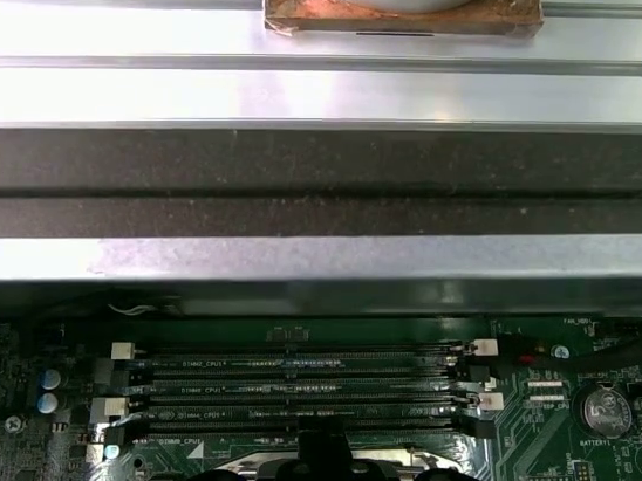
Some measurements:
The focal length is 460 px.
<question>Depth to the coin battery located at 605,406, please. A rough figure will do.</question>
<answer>194mm</answer>
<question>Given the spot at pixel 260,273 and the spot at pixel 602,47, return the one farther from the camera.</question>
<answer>the spot at pixel 602,47</answer>
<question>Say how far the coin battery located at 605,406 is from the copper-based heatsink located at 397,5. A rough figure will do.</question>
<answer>218mm</answer>
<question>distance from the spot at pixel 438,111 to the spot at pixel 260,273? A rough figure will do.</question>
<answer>226mm</answer>
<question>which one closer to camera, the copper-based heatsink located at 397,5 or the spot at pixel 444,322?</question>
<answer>the spot at pixel 444,322</answer>
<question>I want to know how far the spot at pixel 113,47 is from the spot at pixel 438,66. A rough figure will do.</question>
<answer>182mm</answer>
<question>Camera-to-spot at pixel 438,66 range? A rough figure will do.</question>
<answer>263mm</answer>
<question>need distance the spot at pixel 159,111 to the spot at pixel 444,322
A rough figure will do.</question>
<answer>178mm</answer>
